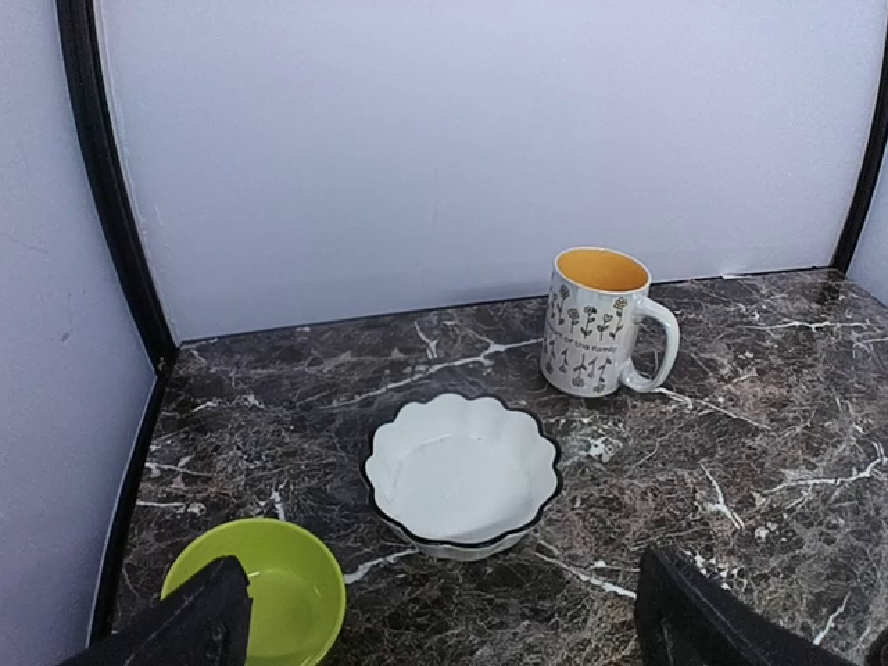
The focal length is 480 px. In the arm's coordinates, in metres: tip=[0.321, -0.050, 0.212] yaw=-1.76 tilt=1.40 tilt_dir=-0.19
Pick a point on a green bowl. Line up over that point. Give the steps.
Green bowl: pixel (297, 583)
Where the gripper would land: below the picture
Offset right in the picture ≈ -0.091 m
Offset up in the picture ≈ 0.089 m
Picture right, in the arm's axes = (cos(yaw), sin(yaw)) = (cos(-1.76), sin(-1.76)) = (-0.188, -0.982)
Picture up, in the arm's axes = (-sin(yaw), cos(yaw)) = (0.982, -0.188)
Move = offset right × picture right + offset up × picture up = -0.091 × (-0.188, -0.982) + 0.089 × (0.982, -0.188) = (0.105, 0.073) m
Target = tip + move = (0.321, -0.050) + (0.105, 0.073) = (0.426, 0.023) m
Distance to move = √(0.105² + 0.073²) = 0.128 m
Lined up to begin with (within 0.02 m)? 0.128 ≥ 0.02, so no
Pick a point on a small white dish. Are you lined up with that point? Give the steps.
Small white dish: pixel (461, 472)
Where the gripper would land: below the picture
Offset right in the picture ≈ 0.018 m
Offset up in the picture ≈ 0.190 m
Picture right, in the arm's axes = (cos(yaw), sin(yaw)) = (cos(-1.76), sin(-1.76)) = (-0.188, -0.982)
Picture up, in the arm's axes = (-sin(yaw), cos(yaw)) = (0.982, -0.188)
Move = offset right × picture right + offset up × picture up = 0.018 × (-0.188, -0.982) + 0.190 × (0.982, -0.188) = (0.183, -0.053) m
Target = tip + move = (0.321, -0.050) + (0.183, -0.053) = (0.504, -0.103) m
Distance to move = √(0.183² + (-0.053)²) = 0.191 m
Lined up (within 0.02 m)? 0.191 ≥ 0.02, so no
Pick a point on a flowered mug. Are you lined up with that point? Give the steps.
Flowered mug: pixel (600, 304)
Where the gripper would land: below the picture
Offset right in the picture ≈ 0.131 m
Offset up in the picture ≈ 0.271 m
Picture right, in the arm's axes = (cos(yaw), sin(yaw)) = (cos(-1.76), sin(-1.76)) = (-0.188, -0.982)
Picture up, in the arm's axes = (-sin(yaw), cos(yaw)) = (0.982, -0.188)
Move = offset right × picture right + offset up × picture up = 0.131 × (-0.188, -0.982) + 0.271 × (0.982, -0.188) = (0.241, -0.180) m
Target = tip + move = (0.321, -0.050) + (0.241, -0.180) = (0.562, -0.230) m
Distance to move = √(0.241² + (-0.180)²) = 0.301 m
Lined up (within 0.02 m)? 0.301 ≥ 0.02, so no
